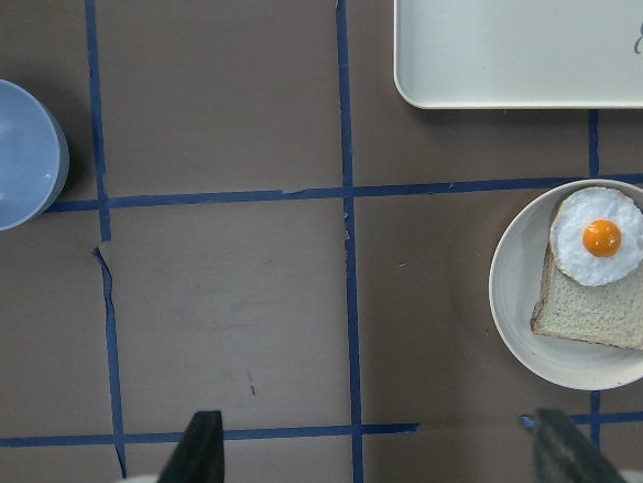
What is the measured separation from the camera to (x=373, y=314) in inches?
19.85

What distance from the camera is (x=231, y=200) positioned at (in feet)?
1.64

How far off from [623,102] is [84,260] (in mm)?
546

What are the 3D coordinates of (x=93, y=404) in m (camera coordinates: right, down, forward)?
(-0.230, 0.164, 0.520)

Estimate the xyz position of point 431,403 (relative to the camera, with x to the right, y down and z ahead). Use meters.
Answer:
(0.110, 0.162, 0.509)

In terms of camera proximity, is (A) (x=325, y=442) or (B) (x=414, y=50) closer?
(B) (x=414, y=50)

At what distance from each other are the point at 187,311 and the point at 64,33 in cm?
29.2

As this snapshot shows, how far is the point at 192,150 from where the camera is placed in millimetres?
497

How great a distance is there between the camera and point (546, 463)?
0.14 m

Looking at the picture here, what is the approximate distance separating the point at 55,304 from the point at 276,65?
321 mm

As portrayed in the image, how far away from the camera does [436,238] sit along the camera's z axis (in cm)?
49.6

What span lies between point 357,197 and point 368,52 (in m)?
0.14

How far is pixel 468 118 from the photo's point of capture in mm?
487

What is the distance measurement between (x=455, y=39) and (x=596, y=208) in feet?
0.68

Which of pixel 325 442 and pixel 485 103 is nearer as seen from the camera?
pixel 485 103

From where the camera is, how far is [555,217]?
1.548 ft

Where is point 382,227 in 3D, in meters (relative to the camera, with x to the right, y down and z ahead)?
(0.060, -0.014, 0.497)

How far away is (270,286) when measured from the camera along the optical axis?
0.51 meters

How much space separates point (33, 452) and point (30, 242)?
21.5 centimetres

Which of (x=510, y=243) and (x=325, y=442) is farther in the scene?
(x=325, y=442)

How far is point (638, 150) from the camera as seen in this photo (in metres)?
0.48
